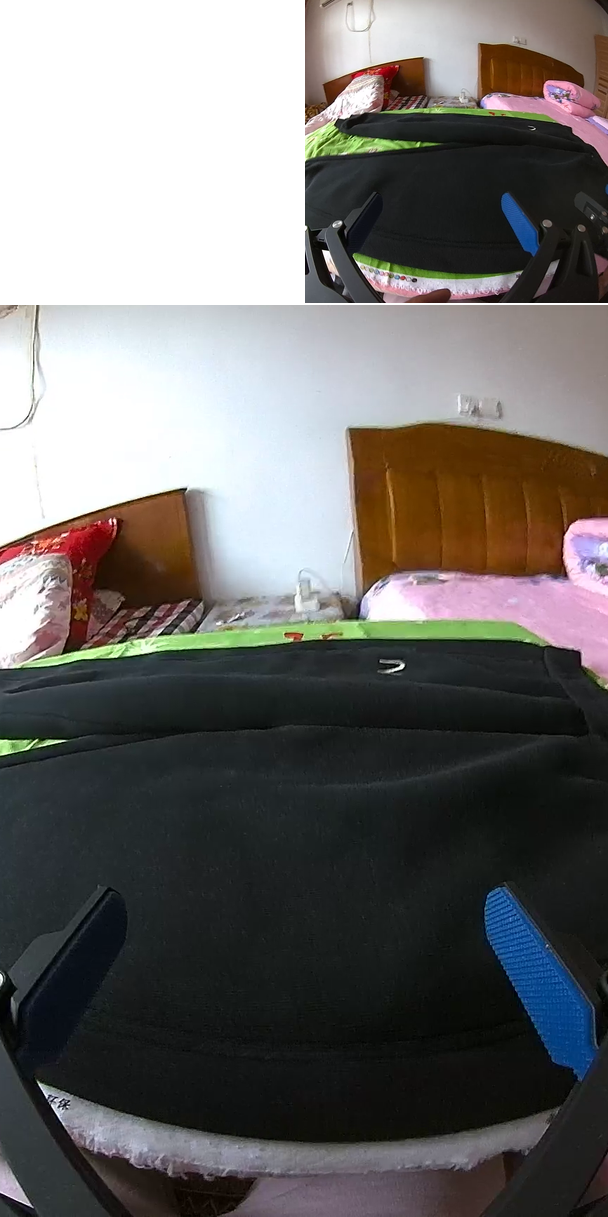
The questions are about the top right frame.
[request] Estimate how far from the lens the green sheet at pixel (x=326, y=147) is. [millimeters]
[reply] 305 mm
[request] what is distance between the green sheet at pixel (x=326, y=147) and point (x=361, y=43)
[millimeters]
[reply] 1704 mm
[request] In terms of distance from the camera, does point (x=455, y=63) exceed point (x=330, y=166)? (yes/no)
[reply] yes
[request] Give me the depth of point (x=530, y=125). [millimeters]
[reply] 438 mm
[request] Find which of point (x=431, y=249) and point (x=342, y=55) lies farther from the camera.
[reply] point (x=342, y=55)
[request] Is point (x=480, y=143) farther from the camera than point (x=361, y=43), or is it the other way around?
[reply] point (x=361, y=43)
